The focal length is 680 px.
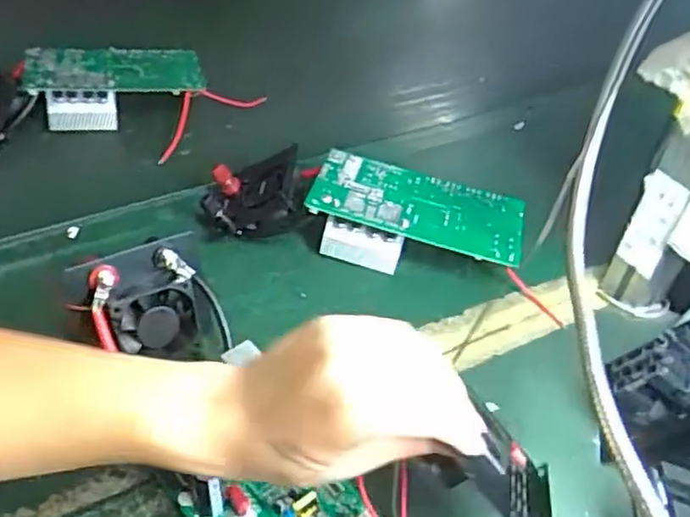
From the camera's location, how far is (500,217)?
23.82 inches

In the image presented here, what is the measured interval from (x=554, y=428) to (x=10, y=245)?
493 millimetres

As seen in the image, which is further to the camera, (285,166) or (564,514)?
(285,166)

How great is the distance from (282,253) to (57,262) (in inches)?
7.87

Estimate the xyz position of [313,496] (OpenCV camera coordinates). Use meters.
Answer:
(-0.020, 0.151, 0.429)

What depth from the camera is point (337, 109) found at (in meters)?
1.178

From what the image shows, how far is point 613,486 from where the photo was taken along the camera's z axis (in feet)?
1.539

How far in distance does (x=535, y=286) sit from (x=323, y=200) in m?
0.207

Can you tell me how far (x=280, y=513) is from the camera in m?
0.429

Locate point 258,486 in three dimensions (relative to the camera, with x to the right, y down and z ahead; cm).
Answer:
(-5.6, 14.9, 44.0)

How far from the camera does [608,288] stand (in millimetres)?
598

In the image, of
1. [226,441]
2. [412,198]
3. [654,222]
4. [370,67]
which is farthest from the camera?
[370,67]

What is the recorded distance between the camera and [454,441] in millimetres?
332

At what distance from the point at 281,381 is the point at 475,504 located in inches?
7.57

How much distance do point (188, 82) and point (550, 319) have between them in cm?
47.4

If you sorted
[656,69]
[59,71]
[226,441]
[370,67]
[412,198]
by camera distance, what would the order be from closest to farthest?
[226,441]
[656,69]
[412,198]
[59,71]
[370,67]

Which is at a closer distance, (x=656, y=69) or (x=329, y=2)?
(x=656, y=69)

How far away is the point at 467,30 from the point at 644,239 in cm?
72.3

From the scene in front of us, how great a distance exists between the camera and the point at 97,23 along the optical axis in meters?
1.272

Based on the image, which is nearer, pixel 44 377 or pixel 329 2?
pixel 44 377

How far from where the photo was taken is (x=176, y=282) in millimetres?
485

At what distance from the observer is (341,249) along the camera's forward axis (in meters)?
0.608

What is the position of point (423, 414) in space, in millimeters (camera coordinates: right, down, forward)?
(38, 75, 326)
